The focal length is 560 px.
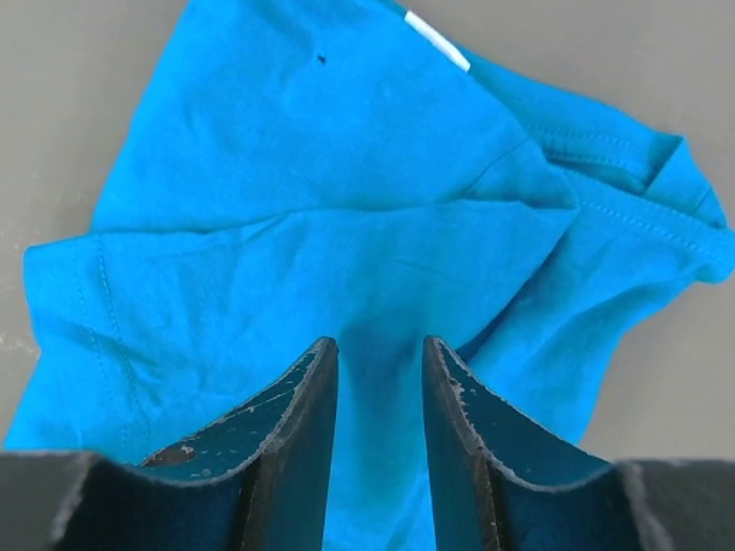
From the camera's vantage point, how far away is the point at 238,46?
17.8 centimetres

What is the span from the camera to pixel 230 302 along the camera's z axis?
179 mm

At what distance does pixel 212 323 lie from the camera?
17.9cm

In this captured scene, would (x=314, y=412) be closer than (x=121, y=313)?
Yes

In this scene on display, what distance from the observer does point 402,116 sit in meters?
0.182

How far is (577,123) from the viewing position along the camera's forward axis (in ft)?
0.624

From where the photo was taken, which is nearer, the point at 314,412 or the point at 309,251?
the point at 314,412

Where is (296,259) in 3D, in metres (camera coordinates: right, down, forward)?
(-0.022, -0.005, 0.179)

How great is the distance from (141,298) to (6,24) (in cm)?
9.5

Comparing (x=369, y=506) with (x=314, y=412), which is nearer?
(x=314, y=412)

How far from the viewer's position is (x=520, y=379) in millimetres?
191

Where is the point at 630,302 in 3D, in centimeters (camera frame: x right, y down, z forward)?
(9.1, 0.9, 18.9)

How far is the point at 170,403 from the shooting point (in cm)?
18.1

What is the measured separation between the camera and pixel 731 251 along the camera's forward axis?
18.4 cm

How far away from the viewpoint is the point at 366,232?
0.180 meters

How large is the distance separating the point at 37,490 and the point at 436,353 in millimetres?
102

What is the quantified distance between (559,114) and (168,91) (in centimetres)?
13.0

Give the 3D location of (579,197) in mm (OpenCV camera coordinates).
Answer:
(71, -26, 185)

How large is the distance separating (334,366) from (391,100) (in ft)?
0.299

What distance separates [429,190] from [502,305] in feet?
0.148
